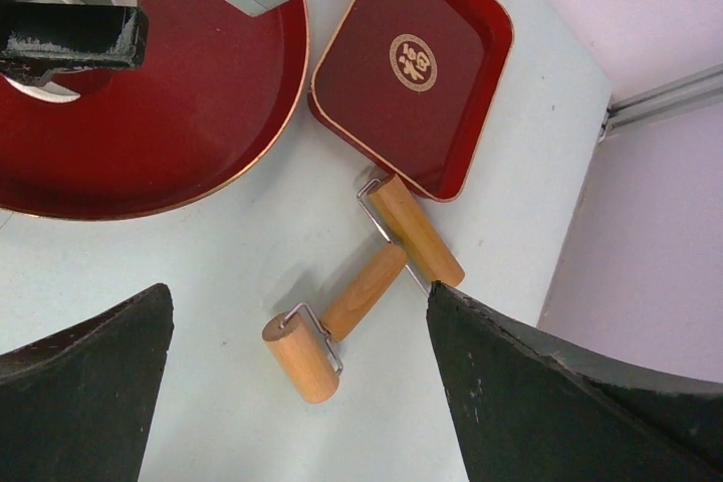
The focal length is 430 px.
[request] Which of the wooden roller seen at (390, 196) or the gold emblem has the larger y coordinate if y increases downward in the image?
[reply] the wooden roller
[request] With pixel x growing to the right, is the gripper's x-coordinate larger or smaller than the gold emblem's in the camera image?
[reply] smaller
[request] Rotating the picture 90 degrees counterclockwise, which would sit farther left, the wooden roller or the gold emblem?
[reply] the gold emblem
